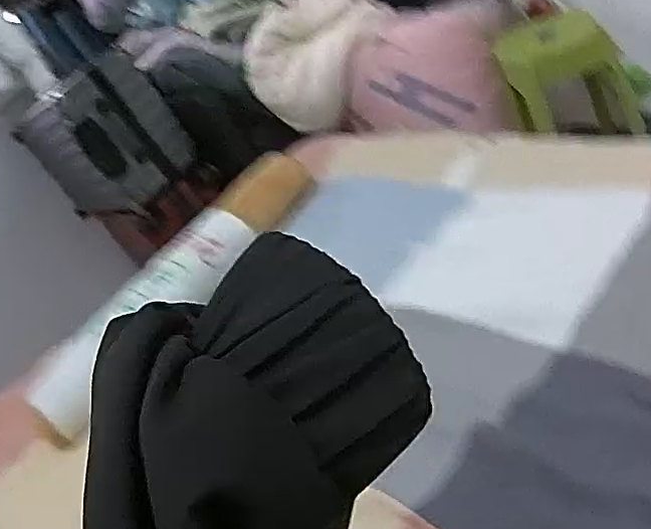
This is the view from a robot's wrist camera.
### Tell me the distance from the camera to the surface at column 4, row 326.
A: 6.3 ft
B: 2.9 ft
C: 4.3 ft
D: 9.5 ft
A

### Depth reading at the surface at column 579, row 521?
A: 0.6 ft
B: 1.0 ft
B

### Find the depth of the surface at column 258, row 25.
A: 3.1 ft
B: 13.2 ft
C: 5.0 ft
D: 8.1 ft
C

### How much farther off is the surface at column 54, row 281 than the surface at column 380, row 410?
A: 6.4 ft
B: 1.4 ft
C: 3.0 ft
A

